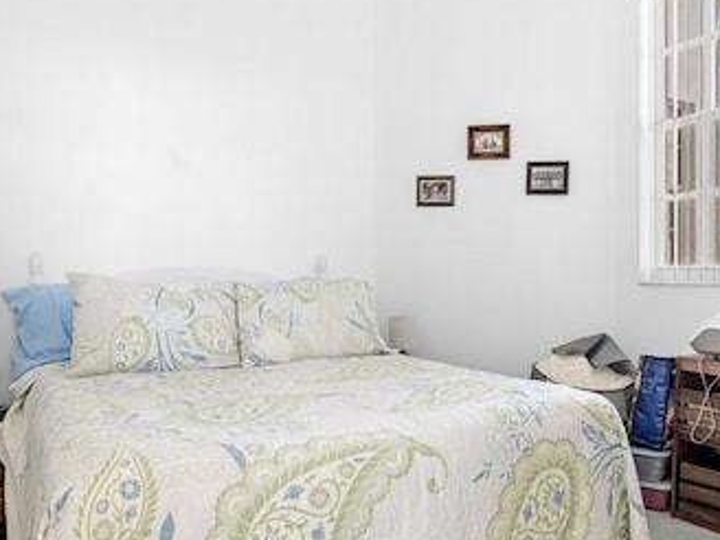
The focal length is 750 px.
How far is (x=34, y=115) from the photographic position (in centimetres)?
343

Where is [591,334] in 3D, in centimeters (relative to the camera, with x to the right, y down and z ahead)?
(121, 34, 378)

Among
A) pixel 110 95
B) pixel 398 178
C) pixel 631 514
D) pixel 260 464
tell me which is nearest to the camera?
pixel 260 464

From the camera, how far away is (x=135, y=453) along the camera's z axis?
5.15ft

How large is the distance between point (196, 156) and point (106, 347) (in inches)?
50.9

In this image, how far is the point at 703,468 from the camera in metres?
2.91

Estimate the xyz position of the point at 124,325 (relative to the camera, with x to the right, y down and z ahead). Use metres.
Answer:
(-0.86, 0.21, 2.85)

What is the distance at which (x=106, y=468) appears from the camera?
1519 mm

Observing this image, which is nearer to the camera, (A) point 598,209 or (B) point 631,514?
(B) point 631,514

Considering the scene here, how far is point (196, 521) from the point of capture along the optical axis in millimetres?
1521

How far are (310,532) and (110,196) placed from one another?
2387 millimetres

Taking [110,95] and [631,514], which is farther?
[110,95]

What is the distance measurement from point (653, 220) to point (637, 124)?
0.49m

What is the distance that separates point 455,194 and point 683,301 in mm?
1362

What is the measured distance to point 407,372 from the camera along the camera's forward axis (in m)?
2.68

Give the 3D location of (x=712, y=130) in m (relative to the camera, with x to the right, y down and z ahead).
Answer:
(1.63, -0.65, 3.32)

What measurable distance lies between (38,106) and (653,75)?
2.88m

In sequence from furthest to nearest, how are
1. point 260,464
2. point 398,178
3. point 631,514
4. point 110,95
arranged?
point 398,178, point 110,95, point 631,514, point 260,464

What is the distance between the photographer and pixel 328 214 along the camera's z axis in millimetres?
4160

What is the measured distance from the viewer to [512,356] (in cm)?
400

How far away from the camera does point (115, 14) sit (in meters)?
3.60

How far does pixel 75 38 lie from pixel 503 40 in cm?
213

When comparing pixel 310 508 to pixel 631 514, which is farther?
pixel 631 514
